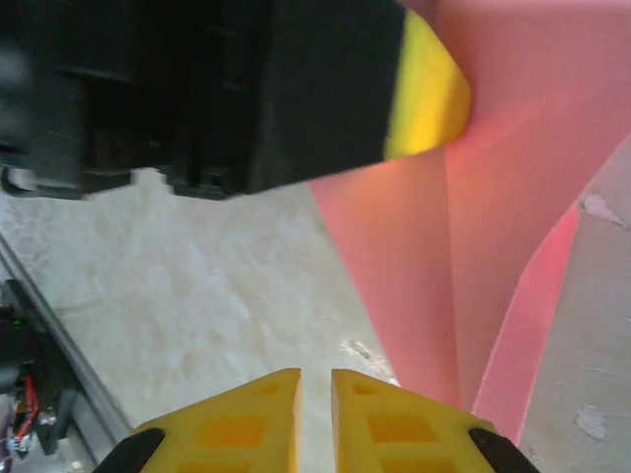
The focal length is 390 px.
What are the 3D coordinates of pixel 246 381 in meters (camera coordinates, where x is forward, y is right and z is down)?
(0.179, -0.032, 0.067)

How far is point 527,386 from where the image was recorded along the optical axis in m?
0.11

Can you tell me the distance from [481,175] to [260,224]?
0.10 meters

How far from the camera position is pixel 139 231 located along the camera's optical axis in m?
0.25

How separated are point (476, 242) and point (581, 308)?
0.03m

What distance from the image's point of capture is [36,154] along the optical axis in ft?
0.23

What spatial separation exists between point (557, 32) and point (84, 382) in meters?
0.35

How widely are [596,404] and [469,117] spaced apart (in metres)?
0.09

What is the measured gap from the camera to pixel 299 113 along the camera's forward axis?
9.4cm

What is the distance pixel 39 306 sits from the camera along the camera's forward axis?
365mm

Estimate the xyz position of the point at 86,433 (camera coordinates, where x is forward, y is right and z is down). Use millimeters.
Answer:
(283, -169, 146)

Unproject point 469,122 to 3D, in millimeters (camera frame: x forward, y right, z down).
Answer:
(124, 49, -36)

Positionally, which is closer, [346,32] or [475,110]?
[346,32]

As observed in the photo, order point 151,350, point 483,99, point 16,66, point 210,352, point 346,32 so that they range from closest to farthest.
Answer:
point 16,66
point 346,32
point 483,99
point 210,352
point 151,350

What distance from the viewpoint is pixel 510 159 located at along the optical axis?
0.378 ft

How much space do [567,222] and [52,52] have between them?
12.3cm

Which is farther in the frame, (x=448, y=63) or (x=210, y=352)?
(x=210, y=352)

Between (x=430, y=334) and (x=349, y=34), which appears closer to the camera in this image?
(x=349, y=34)

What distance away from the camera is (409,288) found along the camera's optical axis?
13.2 cm

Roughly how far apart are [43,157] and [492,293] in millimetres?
116

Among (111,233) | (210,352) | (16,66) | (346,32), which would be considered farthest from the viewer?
(111,233)

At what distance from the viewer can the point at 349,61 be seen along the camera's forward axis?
0.09m

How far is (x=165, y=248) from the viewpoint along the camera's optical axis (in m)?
0.23
